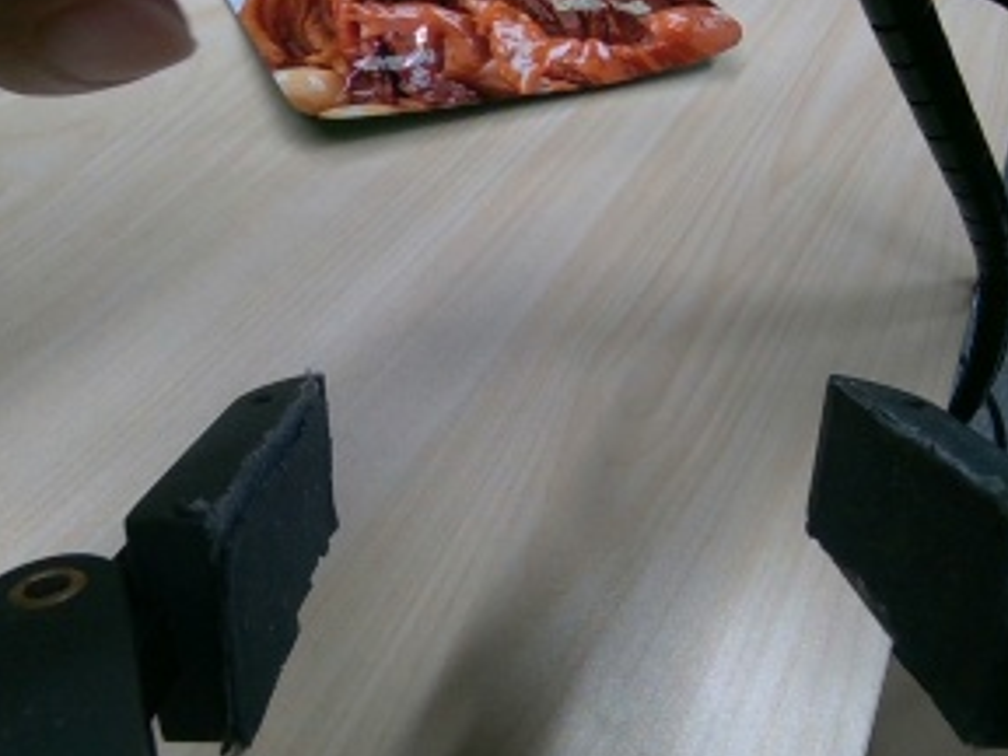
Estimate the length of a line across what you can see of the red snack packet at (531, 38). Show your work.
Actual span ≈ 16.1 cm
Opposite edges: (250, 38), (740, 38)
Span in the image = 740 − 250 = 490 px
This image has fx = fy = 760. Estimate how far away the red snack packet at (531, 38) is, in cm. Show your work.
Distance from the camera = focal length × actual span / span in the image = 760 × 16.1 / 490 = 25.0 cm
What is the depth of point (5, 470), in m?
0.148
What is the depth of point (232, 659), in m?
0.068
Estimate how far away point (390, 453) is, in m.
0.164
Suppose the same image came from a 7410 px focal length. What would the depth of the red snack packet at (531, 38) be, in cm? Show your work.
Distance from the camera = focal length × actual span / span in the image = 7410 × 16.1 / 490 = 243.5 cm
